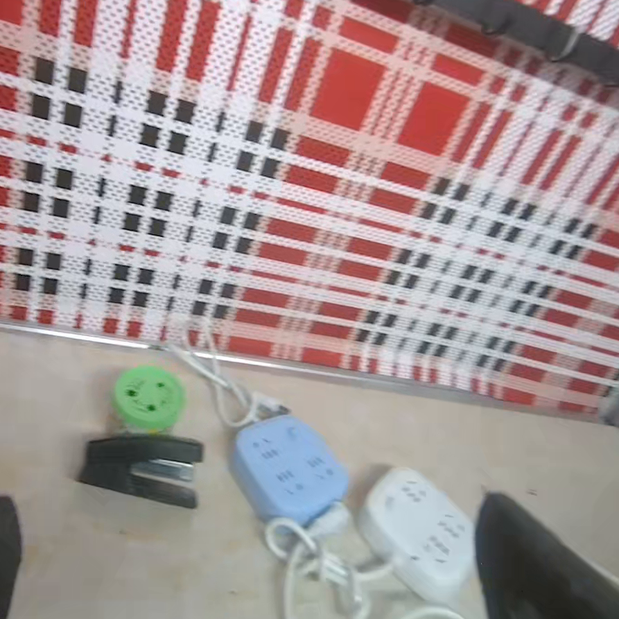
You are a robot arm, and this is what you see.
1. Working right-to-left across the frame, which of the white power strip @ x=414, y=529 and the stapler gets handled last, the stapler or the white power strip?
the stapler
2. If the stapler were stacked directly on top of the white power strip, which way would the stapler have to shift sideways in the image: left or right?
right
